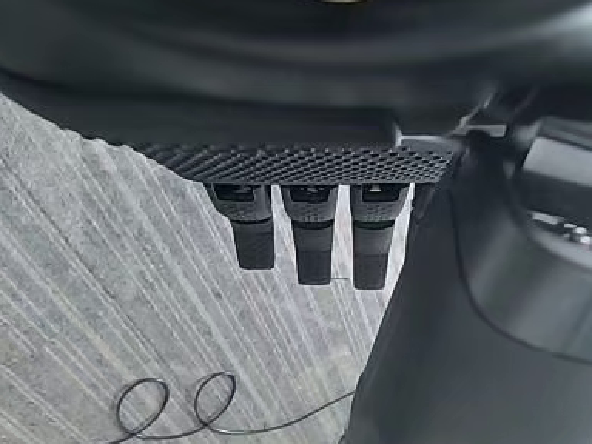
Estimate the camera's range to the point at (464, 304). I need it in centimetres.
6.1
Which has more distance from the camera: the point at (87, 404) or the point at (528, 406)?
point at (87, 404)
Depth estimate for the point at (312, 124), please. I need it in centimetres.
6.4
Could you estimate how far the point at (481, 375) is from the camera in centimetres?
6.2
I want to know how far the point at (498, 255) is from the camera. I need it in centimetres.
5.8
